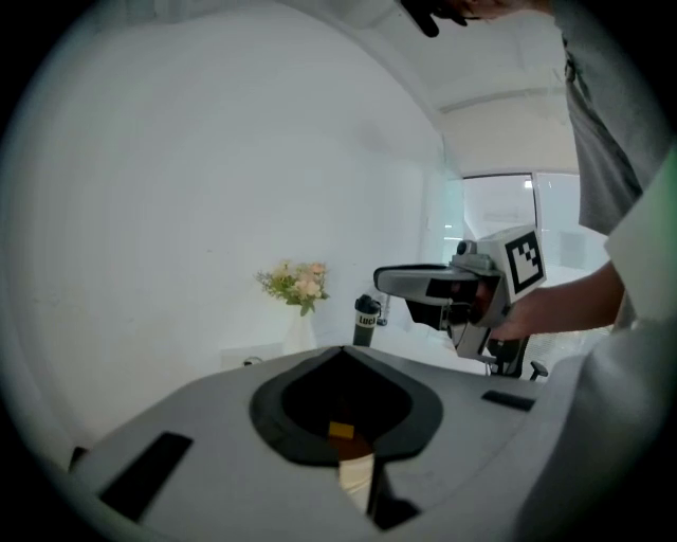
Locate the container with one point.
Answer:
(359, 480)

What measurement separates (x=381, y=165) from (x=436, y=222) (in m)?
0.768

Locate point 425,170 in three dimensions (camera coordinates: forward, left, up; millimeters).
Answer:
(1015, -658, 753)

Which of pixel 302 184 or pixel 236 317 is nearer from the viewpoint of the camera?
pixel 236 317

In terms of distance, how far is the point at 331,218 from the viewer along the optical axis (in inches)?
23.98

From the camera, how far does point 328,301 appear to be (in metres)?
0.655

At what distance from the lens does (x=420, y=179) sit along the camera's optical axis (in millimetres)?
975

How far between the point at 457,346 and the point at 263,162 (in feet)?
2.094

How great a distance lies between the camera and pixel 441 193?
1.222 metres

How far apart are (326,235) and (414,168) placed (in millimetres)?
840

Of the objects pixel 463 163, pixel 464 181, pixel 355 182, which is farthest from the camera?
pixel 464 181

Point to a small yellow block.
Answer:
[341,431]

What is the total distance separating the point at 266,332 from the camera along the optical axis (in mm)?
513

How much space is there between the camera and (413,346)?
0.628 m

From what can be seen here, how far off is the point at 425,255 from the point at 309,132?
1092mm

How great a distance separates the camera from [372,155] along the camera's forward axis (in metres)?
0.688

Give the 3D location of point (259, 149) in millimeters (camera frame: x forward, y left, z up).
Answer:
(409, 254, 384)

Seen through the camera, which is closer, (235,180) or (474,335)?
(474,335)

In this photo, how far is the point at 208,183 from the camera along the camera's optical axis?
13.66 inches
